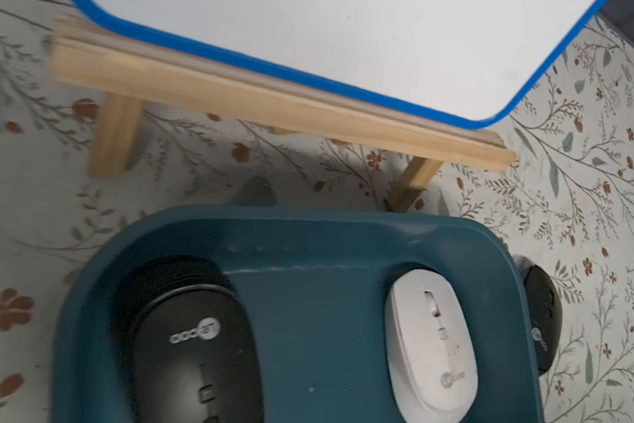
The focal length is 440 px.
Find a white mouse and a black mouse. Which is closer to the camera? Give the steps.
White mouse: at (432, 366), depth ≈ 27.2 cm
Black mouse: at (181, 325), depth ≈ 19.6 cm
Compare the depths: 19.6 < 27.2
Closer: black mouse
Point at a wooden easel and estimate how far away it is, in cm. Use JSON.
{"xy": [137, 72], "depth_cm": 15.4}
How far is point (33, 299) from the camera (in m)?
0.20
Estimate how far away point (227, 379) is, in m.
0.21
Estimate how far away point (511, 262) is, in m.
0.28
